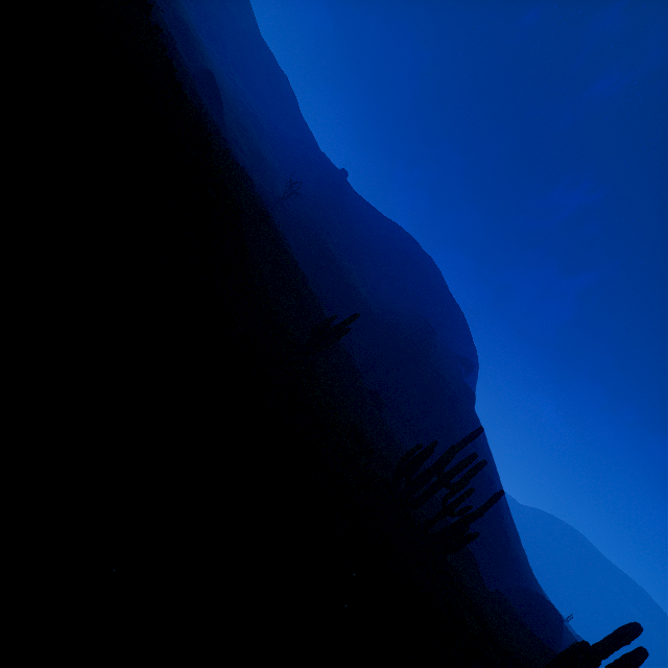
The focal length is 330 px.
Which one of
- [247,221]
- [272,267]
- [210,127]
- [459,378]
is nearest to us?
[247,221]

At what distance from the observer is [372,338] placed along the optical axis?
5384cm

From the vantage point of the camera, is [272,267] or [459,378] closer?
[272,267]

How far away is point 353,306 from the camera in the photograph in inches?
2152

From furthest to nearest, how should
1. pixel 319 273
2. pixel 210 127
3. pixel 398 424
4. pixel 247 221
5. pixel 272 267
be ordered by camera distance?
pixel 319 273 → pixel 398 424 → pixel 210 127 → pixel 272 267 → pixel 247 221

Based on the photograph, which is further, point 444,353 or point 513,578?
point 444,353

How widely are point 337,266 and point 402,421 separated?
1146 inches

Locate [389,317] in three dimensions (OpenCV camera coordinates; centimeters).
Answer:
(1056, -306, 6319)

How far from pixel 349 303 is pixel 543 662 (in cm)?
4370

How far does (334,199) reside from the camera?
256 feet

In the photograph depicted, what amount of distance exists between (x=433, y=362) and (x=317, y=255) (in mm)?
27690

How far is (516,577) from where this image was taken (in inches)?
1754

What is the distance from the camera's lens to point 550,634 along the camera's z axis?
105 ft

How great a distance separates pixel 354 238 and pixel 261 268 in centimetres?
5740

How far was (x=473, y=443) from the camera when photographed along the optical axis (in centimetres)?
5484

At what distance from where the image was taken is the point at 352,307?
54250 millimetres

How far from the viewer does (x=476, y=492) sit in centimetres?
4366

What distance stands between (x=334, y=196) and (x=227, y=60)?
41530 millimetres

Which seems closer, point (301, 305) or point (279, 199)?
point (301, 305)

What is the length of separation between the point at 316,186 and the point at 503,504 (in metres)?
77.5

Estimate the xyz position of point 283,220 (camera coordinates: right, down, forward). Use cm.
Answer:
(-874, -1955, 5766)

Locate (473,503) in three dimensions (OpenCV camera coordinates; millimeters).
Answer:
(17457, 21249, 41844)

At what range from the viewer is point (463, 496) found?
13867 mm
